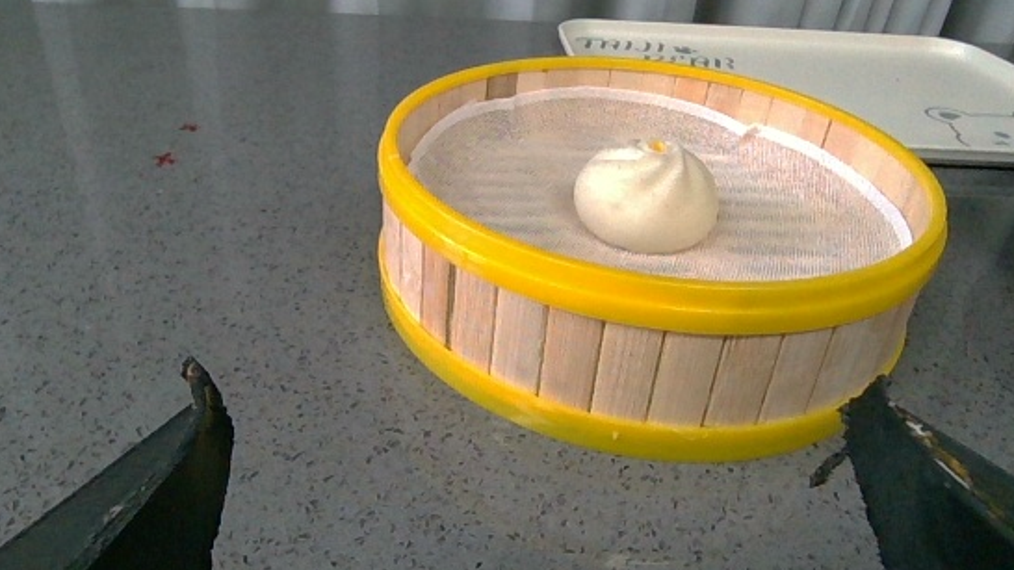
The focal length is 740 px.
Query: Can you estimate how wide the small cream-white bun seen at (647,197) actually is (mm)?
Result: Just about 56 mm.
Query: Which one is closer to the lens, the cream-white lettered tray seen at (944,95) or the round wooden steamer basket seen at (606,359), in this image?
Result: It looks like the round wooden steamer basket is nearer.
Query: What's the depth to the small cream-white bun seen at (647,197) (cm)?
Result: 28.2 cm.
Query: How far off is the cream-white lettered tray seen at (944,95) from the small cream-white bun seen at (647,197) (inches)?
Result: Looks like 18.0 in.
